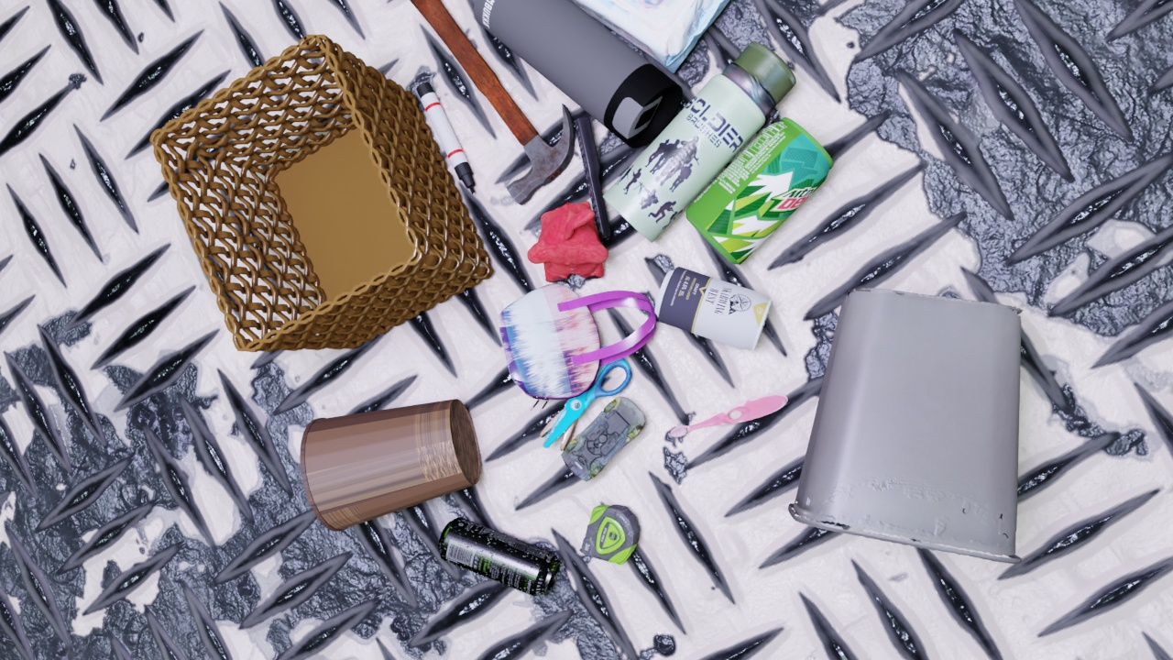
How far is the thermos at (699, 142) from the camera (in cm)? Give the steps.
Opposite edges: (779, 57), (625, 221)
Real size across the line of sight ≈ 24.1 cm
Size in the image = sqrt((779 - 625)^2 + (221 - 57)^2) = 225 px
Focal length ≈ 840 px
Distance from the camera = focal length * real size / size in the image = 840 * 24.1 / 225 = 90.0 cm
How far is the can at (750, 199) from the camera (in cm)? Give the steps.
Opposite edges: (707, 241), (812, 136)
Real size across the line of sight ≈ 15.6 cm
Size in the image = sqrt((812 - 707)^2 + (241 - 136)^2) = 148 px
Distance from the camera = focal length * real size / size in the image = 840 * 15.6 / 148 = 88.5 cm
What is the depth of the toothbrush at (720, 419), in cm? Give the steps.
Opposite edges: (668, 433), (787, 400)
Real size across the line of sight ≈ 13.6 cm
Size in the image = sqrt((787 - 668)^2 + (433 - 400)^2) = 123 px
Distance from the camera = focal length * real size / size in the image = 840 * 13.6 / 123 = 92.9 cm
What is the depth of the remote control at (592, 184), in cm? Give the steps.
Opposite edges: (580, 114), (607, 241)
Real size across the line of sight ≈ 14.7 cm
Size in the image = sqrt((607 - 580)^2 + (241 - 114)^2) = 130 px
Distance from the camera = focal length * real size / size in the image = 840 * 14.7 / 130 = 95.0 cm
